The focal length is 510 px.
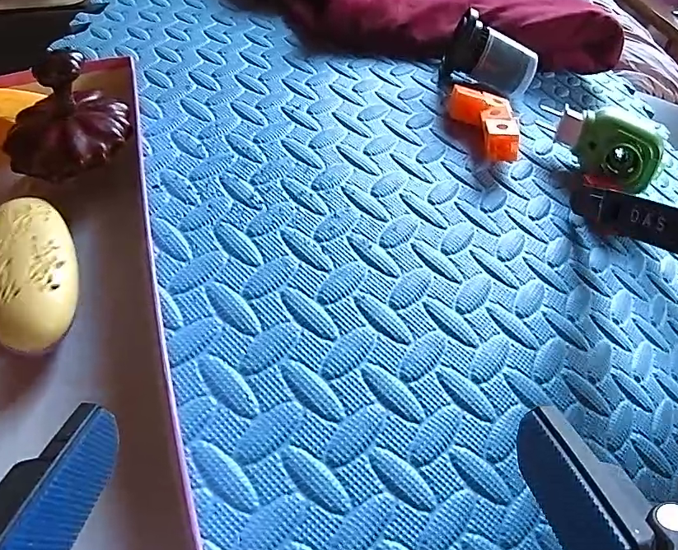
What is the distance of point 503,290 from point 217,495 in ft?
0.528

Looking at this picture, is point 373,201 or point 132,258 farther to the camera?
point 373,201

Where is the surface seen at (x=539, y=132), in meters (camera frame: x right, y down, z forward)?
(0.150, -0.104, 0.346)

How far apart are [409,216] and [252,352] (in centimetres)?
11.3

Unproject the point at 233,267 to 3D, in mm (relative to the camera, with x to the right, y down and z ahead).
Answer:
(-46, -3, 217)

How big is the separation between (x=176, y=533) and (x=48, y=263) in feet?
0.353

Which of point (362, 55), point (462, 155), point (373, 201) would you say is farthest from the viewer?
point (362, 55)

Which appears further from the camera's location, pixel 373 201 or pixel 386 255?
pixel 373 201

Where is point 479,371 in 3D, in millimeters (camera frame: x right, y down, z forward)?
(60, 41, 207)

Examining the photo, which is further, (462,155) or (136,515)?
(462,155)

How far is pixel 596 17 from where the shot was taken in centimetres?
38.0

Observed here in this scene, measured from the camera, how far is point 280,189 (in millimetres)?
253

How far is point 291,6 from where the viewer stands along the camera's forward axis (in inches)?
15.44

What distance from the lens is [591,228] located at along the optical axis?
0.286 meters

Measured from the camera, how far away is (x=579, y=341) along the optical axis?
22.7 cm

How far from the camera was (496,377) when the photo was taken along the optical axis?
0.206 metres

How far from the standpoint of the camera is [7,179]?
22.1 cm

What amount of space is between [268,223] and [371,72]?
0.178 metres

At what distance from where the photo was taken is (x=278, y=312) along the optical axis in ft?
0.680

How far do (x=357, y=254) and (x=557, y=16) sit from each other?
12.80 inches

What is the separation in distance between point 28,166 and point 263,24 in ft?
0.841

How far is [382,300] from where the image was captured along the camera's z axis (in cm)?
22.1

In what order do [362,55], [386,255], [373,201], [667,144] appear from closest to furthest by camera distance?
[386,255]
[373,201]
[362,55]
[667,144]
